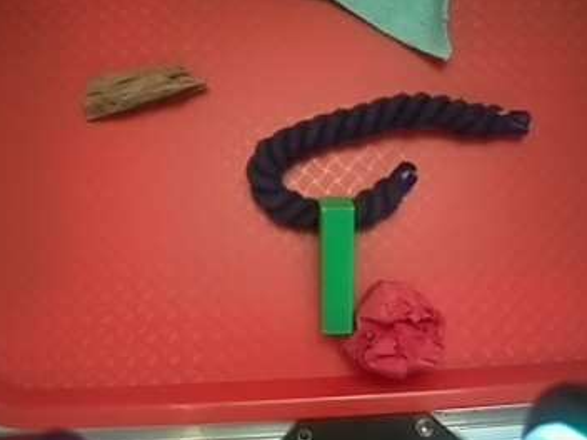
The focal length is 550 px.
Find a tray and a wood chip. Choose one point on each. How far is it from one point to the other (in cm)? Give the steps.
Tray: pixel (22, 297), depth ≈ 28.4 cm
Wood chip: pixel (142, 92), depth ≈ 28.4 cm
Difference in the image plane ≈ 12.5 cm
Depth difference = 28.4 - 28.4 = 0.0 cm
Distance = sqrt(difference in the image plane^2 + depth difference^2) = sqrt(12.5^2 + 0.0^2) = 12.5 cm
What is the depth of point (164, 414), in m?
0.266
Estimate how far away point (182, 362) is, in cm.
28.3
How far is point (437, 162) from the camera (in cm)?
29.3
